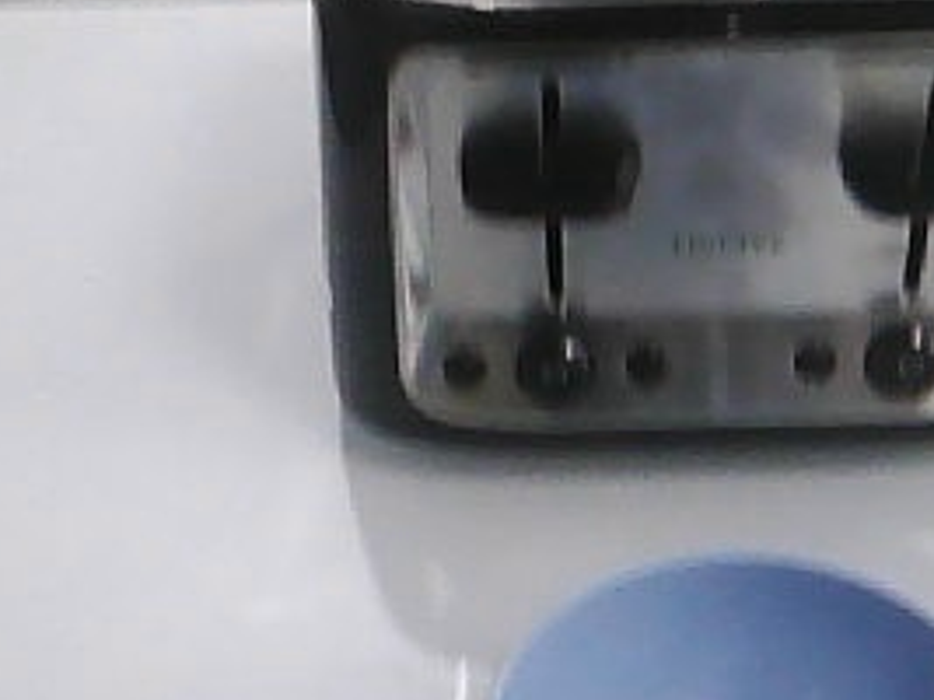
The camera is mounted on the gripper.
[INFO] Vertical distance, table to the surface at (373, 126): 13.4 centimetres
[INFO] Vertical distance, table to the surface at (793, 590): 4.9 centimetres
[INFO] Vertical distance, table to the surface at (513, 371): 4.6 centimetres
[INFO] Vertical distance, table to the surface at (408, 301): 7.4 centimetres
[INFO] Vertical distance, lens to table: 38.6 centimetres
